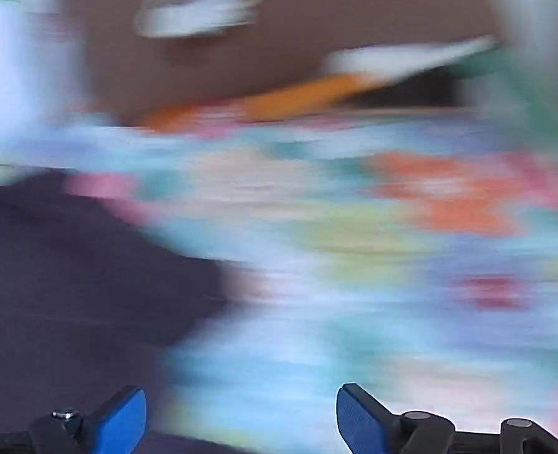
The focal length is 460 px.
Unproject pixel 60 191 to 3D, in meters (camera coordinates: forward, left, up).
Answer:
(0.479, 0.239, 0.045)

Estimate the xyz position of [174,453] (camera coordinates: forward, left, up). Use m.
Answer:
(0.271, 0.066, -0.144)

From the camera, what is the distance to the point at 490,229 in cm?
46.6

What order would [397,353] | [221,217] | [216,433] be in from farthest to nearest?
[221,217]
[397,353]
[216,433]

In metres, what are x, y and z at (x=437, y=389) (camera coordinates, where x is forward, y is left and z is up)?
(0.318, -0.120, -0.116)

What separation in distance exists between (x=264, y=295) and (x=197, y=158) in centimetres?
24.7

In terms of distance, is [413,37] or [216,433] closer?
[216,433]

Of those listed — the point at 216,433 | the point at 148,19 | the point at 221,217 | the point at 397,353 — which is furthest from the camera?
the point at 148,19

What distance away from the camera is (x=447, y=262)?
428 mm

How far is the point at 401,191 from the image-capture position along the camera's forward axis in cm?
52.0

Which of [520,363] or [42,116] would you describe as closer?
[520,363]

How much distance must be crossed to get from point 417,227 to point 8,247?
420mm

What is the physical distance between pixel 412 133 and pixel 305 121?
0.489 feet

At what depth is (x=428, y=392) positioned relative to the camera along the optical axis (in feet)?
1.04

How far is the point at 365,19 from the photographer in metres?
0.66

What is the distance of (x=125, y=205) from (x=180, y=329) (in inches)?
8.60

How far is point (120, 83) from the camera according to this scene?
2.070 ft

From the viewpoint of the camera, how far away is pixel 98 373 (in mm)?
320

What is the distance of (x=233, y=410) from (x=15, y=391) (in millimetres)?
174

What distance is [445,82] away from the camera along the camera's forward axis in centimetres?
69.6

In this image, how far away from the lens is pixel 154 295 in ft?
1.24

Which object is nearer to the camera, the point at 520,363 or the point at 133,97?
the point at 520,363

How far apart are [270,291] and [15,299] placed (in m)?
0.24
